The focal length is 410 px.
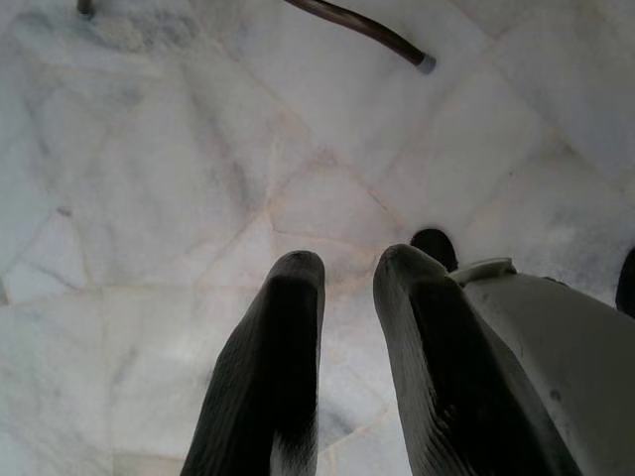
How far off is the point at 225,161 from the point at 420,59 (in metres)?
0.345

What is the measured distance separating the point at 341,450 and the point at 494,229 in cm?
42.6

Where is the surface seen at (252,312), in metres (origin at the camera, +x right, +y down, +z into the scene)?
(-0.012, 0.013, 0.072)

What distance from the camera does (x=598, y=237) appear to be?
22.73 inches

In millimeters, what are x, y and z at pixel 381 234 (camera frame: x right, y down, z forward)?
(97, -6, 635)

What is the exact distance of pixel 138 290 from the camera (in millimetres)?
725

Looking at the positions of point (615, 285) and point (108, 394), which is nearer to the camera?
point (615, 285)

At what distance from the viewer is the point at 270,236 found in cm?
67.0

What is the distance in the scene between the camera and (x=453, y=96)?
1.969 feet

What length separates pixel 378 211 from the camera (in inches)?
24.97

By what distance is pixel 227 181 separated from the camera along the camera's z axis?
0.680 meters

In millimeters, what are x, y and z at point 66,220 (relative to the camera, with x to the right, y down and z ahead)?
(-474, -34, 755)

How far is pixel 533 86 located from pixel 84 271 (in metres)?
0.817

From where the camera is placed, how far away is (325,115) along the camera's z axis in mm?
637

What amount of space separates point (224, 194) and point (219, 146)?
82 mm

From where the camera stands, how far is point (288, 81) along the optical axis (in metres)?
0.643

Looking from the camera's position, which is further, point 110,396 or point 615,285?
point 110,396

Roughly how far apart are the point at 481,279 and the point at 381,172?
0.390 metres

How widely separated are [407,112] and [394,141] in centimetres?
4.7

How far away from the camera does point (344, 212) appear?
644 mm
